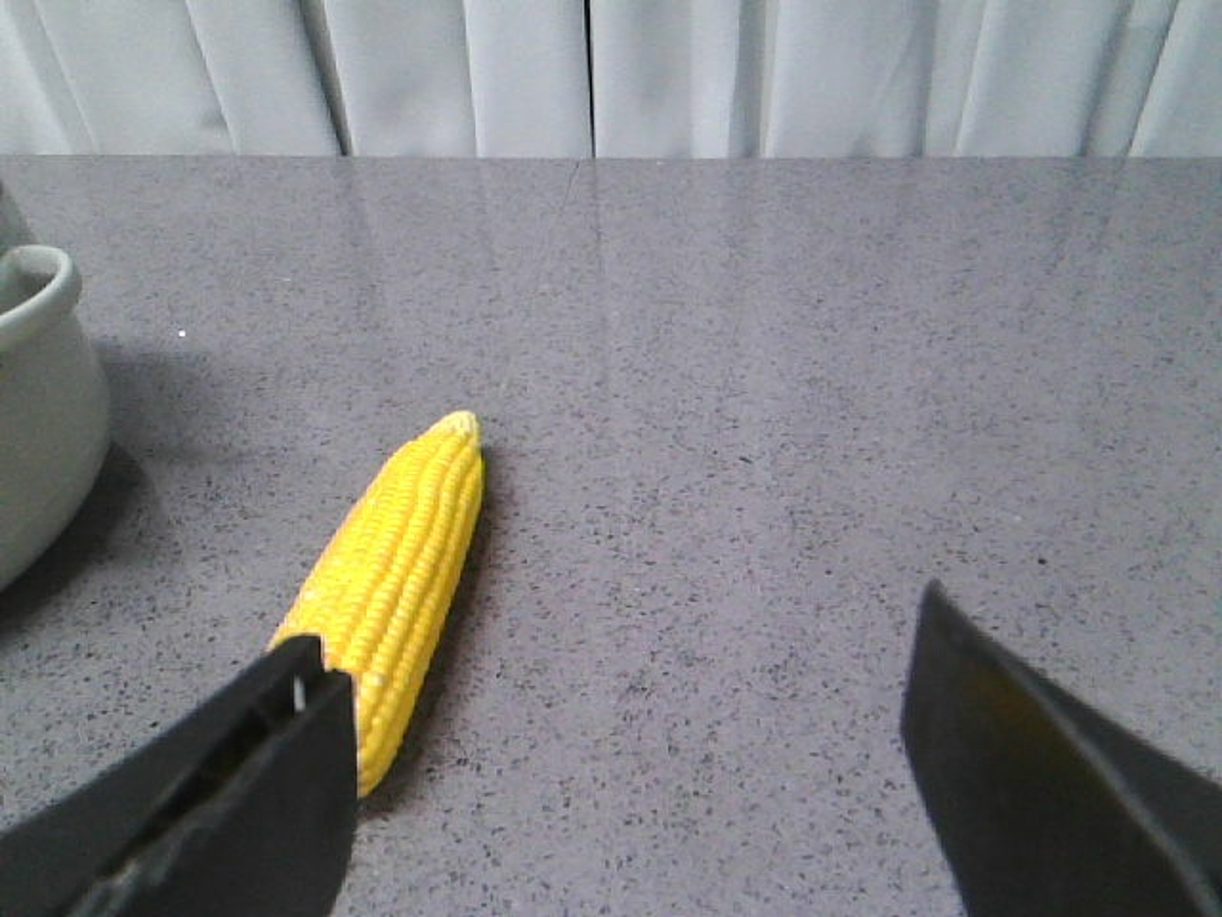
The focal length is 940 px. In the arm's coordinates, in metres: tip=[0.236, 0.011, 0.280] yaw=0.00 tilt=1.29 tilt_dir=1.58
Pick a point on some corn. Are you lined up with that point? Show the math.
Corn: pixel (394, 585)
Where the gripper would land, going straight down: below the image
Gap right in the image ≈ -0.083 m
Gap up in the image ≈ 0.149 m
Image right, in the arm's axes = (cos(yaw), sin(yaw)) = (cos(0.00), sin(0.00)) = (1.000, 0.000)
Image up, in the arm's axes = (-sin(yaw), cos(yaw)) = (0.000, 1.000)
Move = gap right · image right + gap up · image up = -0.083 · (1.000, 0.000) + 0.149 · (0.000, 1.000) = (-0.083, 0.149) m
Target = tip + move = (0.236, 0.011) + (-0.083, 0.149) = (0.153, 0.160) m
Distance to move = √((-0.083)² + 0.149²) = 0.171 m
Lined up (within 0.02 m)? 0.171 ≥ 0.02, so no
